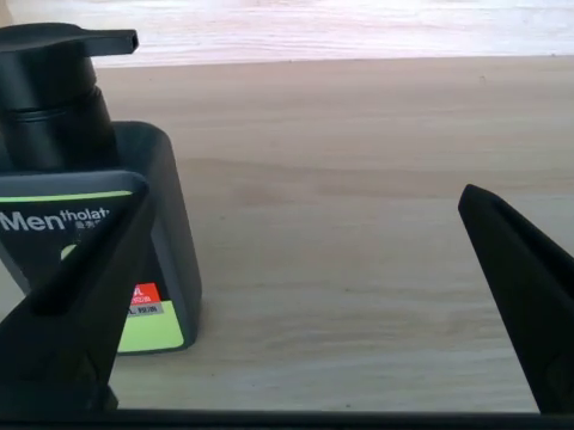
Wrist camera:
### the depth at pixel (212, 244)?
About 243 millimetres

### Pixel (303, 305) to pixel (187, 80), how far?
About 332 millimetres

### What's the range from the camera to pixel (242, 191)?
About 284 millimetres

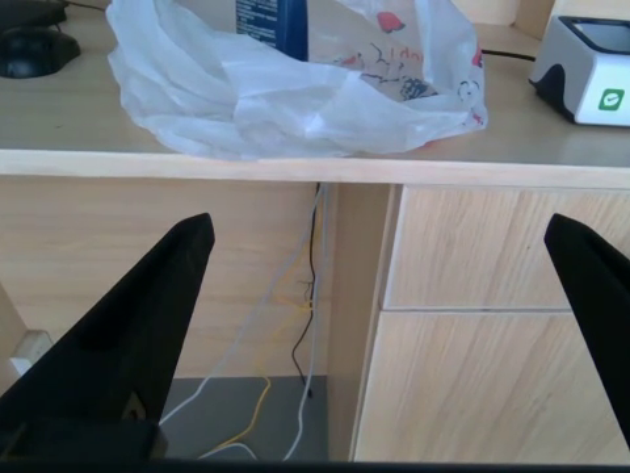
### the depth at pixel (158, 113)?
About 303 millimetres

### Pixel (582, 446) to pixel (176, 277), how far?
About 615 millimetres

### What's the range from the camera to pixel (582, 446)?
About 514 millimetres

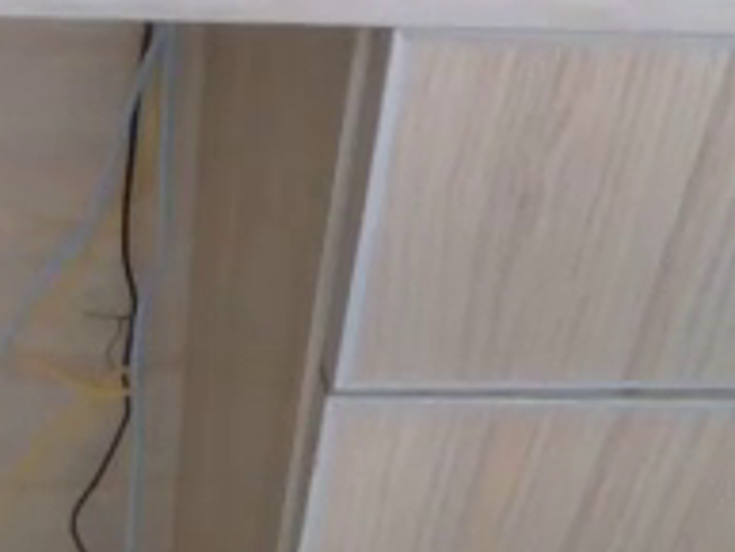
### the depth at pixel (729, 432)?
About 404 millimetres

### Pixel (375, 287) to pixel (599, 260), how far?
About 64 millimetres

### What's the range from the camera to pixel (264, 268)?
About 491 millimetres

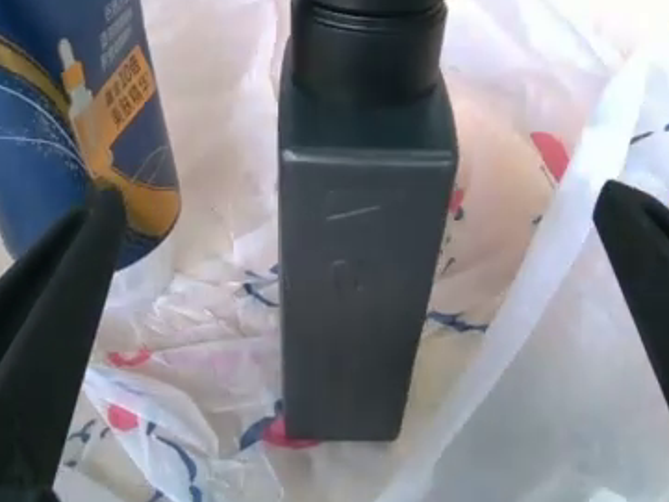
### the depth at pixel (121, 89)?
About 156 millimetres

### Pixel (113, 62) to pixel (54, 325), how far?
About 87 millimetres

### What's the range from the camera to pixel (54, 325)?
About 87 millimetres

